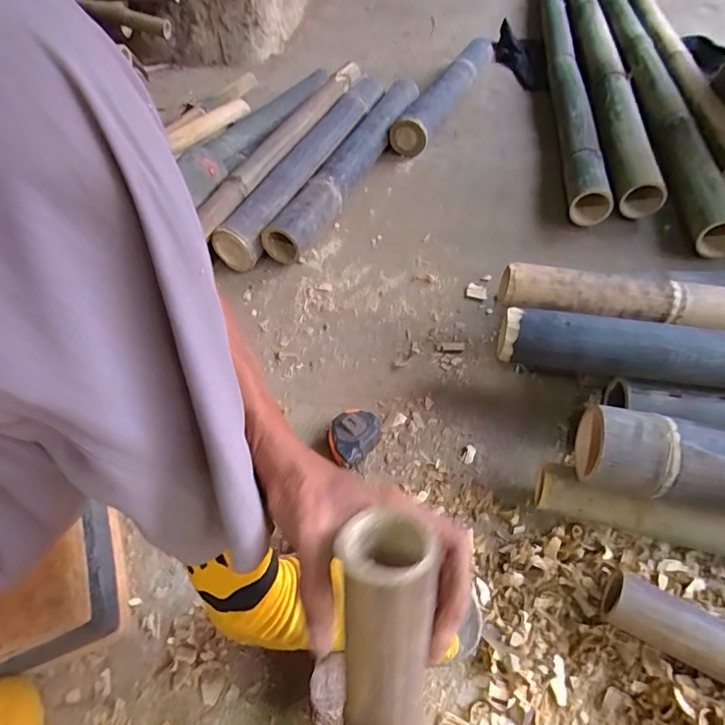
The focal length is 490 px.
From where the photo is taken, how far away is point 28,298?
166 millimetres

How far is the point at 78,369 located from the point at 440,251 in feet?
2.300

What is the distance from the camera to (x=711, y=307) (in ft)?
1.794

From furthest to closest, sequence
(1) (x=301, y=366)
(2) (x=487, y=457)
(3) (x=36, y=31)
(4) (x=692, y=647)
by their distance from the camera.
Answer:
(1) (x=301, y=366)
(2) (x=487, y=457)
(4) (x=692, y=647)
(3) (x=36, y=31)

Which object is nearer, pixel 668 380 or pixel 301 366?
pixel 668 380

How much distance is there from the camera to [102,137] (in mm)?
157

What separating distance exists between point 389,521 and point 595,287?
1.415 feet

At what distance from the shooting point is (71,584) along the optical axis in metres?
0.418

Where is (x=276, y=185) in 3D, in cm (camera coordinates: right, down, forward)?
(-14.7, -30.4, 83.4)

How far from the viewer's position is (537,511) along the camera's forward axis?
538mm

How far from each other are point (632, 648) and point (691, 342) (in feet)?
0.970

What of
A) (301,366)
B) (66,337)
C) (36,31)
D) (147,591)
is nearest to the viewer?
(36,31)

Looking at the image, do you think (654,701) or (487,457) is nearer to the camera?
(654,701)

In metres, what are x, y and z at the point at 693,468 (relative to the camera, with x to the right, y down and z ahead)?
(0.287, 0.092, 0.421)

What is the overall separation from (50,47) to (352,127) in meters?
0.948

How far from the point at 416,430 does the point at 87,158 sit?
506mm

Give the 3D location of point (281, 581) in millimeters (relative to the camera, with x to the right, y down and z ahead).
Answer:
(-63, 171, 379)

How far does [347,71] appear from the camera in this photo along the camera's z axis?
106.8cm

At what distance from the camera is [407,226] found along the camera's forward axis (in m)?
0.870

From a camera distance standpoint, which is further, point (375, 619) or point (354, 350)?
point (354, 350)

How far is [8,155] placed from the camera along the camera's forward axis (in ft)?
0.475

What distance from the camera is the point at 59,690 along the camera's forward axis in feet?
1.483

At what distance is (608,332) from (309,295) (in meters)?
0.437
